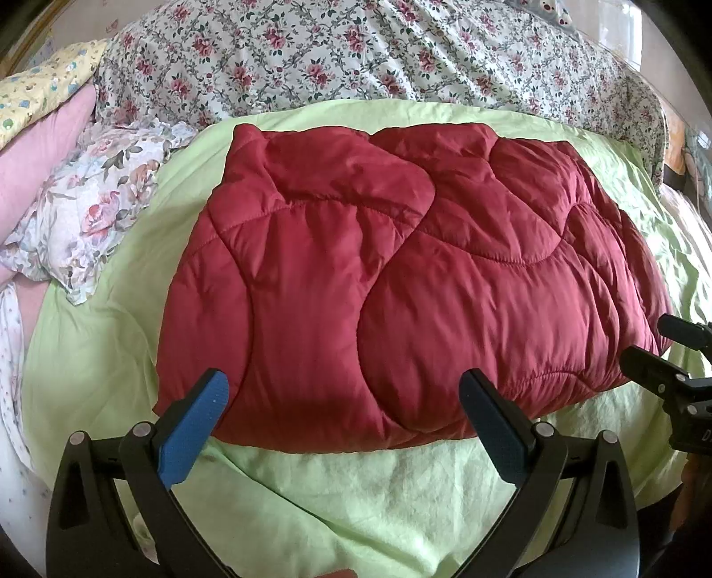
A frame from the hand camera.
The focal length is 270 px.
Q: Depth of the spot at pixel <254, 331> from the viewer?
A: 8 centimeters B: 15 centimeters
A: B
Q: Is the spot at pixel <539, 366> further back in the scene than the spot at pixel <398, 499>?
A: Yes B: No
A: B
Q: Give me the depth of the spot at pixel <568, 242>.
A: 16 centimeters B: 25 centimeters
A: A
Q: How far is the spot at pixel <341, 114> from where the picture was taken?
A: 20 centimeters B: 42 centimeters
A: B
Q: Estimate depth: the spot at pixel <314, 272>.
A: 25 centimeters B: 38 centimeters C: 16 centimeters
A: C
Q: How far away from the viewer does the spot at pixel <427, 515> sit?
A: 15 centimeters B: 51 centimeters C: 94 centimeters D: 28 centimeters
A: A
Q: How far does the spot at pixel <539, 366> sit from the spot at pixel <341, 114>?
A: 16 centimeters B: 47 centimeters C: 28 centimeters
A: B
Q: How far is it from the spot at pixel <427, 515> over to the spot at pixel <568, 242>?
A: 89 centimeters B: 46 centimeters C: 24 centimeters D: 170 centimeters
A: C
